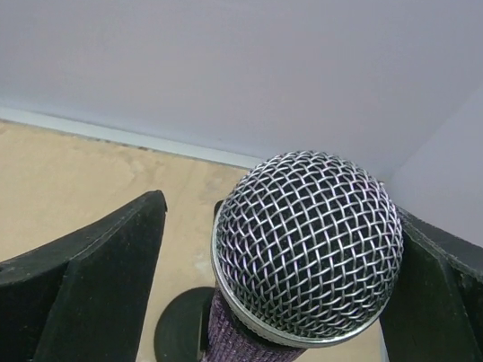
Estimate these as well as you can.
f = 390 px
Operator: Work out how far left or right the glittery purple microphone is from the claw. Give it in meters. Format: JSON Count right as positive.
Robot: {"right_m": 0.012}
